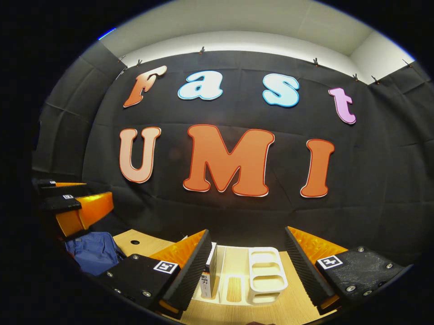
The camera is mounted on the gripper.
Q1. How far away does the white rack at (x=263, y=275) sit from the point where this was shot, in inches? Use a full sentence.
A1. The white rack at (x=263, y=275) appears at a camera distance of 10.3 in.

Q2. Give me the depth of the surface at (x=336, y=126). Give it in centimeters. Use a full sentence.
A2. From the viewpoint of this photo, the surface at (x=336, y=126) is 47.5 cm away.

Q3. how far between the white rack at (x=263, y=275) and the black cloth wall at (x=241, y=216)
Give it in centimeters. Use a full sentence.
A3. The white rack at (x=263, y=275) and the black cloth wall at (x=241, y=216) sit about 31.2 cm from each other.

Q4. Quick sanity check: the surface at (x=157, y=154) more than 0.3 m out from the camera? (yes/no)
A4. Yes.

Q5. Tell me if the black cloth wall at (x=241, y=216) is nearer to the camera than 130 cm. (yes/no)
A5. Yes.

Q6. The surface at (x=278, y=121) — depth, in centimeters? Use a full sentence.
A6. The surface at (x=278, y=121) is at a depth of 52.2 cm.

